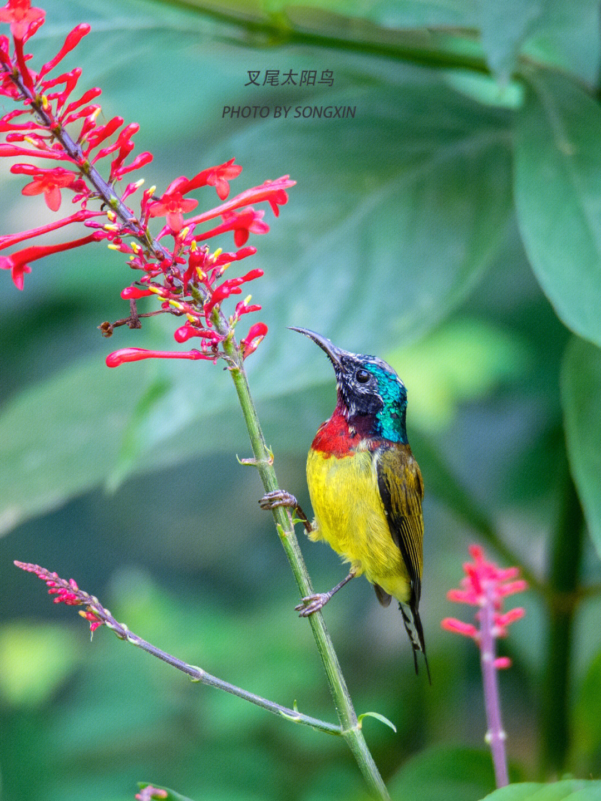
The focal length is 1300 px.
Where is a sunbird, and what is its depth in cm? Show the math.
Position in the image: (365, 486)
Opposite edges: (348, 352), (415, 671)
Apparent size = √((415 − 348)² + (671 − 352)²) = 326 px
Actual size ≈ 9.2 cm
Depth = focal length × actual size / apparent size = 1300 × 9.2 / 326 = 36.7 cm
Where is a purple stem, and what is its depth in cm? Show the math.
Position in the image: (491, 689)
Opposite edges: (483, 581), (499, 786)
Apparent size = √((499 − 483)² + (786 − 581)²) = 206 px
Actual size ≈ 5.2 cm
Depth = focal length × actual size / apparent size = 1300 × 5.2 / 206 = 32.8 cm
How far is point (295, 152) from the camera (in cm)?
52.5
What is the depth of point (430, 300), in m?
0.492
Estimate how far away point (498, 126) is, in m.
0.551
